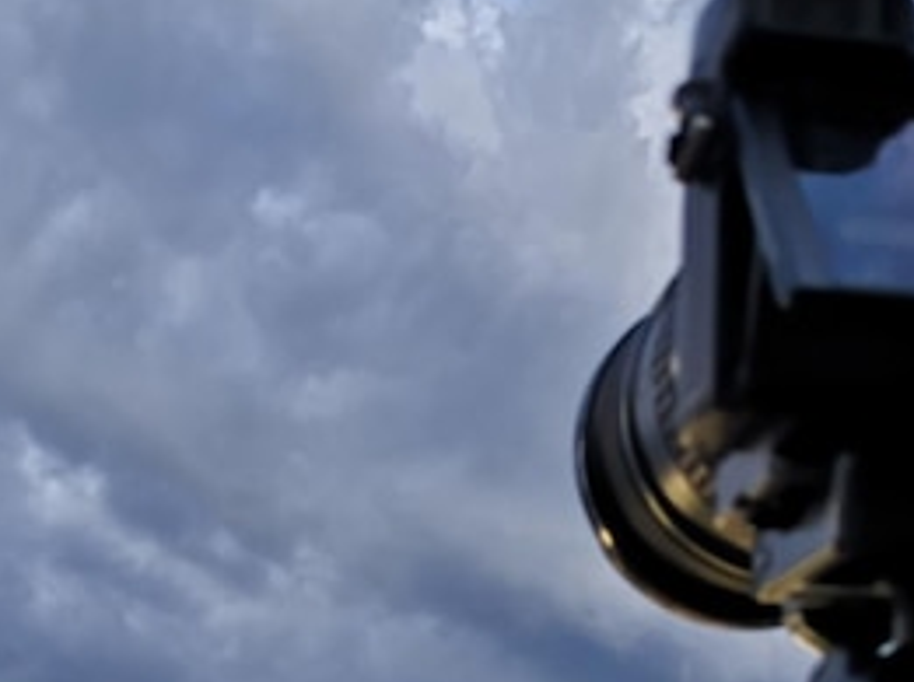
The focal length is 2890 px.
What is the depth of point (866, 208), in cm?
42.0
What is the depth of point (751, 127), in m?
0.428
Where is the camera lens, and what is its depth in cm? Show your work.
Location: (660, 487)
Edge pixels: (611, 351), (712, 624)
Size in the image = sqrt((712 - 611)**2 + (624 - 351)**2) = 291 px
Physical size ~ 5.3 cm
Distance from the camera = focal length * physical size / size in the image = 2890 * 5.3 / 291 = 52.6 cm
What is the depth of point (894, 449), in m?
0.441
